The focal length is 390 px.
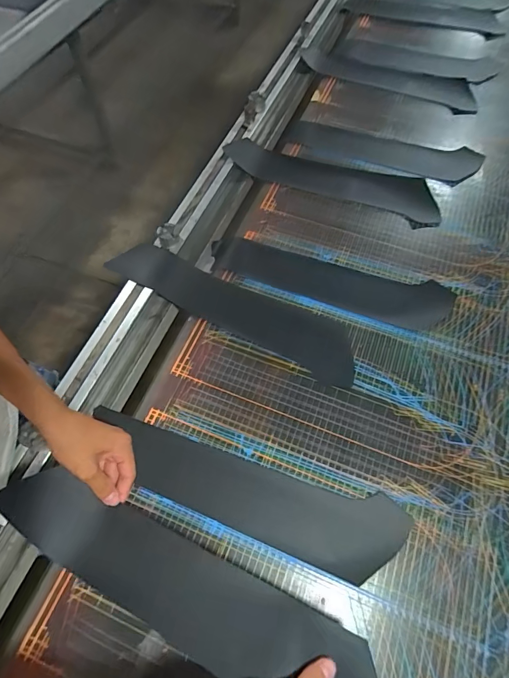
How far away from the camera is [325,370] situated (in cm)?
62.7

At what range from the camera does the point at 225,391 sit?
61.8 cm

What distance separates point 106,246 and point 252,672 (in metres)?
1.604

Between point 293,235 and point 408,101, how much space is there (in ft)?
2.074

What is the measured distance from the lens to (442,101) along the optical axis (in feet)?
3.397

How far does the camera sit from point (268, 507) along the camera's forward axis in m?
0.530

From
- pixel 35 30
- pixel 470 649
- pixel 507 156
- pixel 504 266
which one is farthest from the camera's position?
pixel 35 30

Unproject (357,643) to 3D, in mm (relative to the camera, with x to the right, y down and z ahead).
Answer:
(106, 313, 399)

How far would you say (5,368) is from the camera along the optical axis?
402 millimetres

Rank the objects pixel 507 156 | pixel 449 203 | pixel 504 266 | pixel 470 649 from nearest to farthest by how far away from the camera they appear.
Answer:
pixel 470 649
pixel 504 266
pixel 449 203
pixel 507 156

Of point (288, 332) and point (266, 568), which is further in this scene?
point (288, 332)

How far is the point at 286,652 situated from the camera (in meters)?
0.384

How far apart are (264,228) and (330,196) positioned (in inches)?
6.64

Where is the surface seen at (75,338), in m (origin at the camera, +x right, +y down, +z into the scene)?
(-0.691, -0.001, 1.491)

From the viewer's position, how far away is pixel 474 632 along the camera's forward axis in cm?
47.2

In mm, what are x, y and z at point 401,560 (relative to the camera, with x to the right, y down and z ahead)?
(191, 288, 504)

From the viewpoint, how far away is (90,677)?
45.2 centimetres

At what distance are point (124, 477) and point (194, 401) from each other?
165 mm

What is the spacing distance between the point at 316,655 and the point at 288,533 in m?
0.142

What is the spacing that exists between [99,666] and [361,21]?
1846 mm

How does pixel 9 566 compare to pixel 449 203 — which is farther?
pixel 449 203

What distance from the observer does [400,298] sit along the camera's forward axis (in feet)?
2.307

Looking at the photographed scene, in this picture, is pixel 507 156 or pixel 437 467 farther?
pixel 507 156
